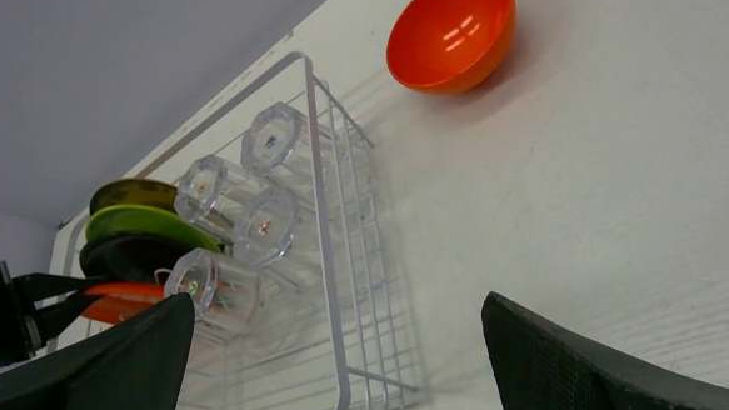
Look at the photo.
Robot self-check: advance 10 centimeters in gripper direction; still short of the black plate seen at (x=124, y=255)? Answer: yep
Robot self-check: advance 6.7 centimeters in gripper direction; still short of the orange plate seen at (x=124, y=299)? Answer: yep
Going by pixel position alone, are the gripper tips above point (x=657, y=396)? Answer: Yep.
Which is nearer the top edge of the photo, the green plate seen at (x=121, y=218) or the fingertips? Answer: The green plate seen at (x=121, y=218) is nearer the top of the photo than the fingertips.
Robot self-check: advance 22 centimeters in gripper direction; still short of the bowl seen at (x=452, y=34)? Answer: yep
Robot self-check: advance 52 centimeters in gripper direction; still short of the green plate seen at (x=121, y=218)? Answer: nope
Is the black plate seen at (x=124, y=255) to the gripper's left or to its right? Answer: Left!
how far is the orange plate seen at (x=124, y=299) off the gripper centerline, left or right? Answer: Estimate: 0.204 meters left.
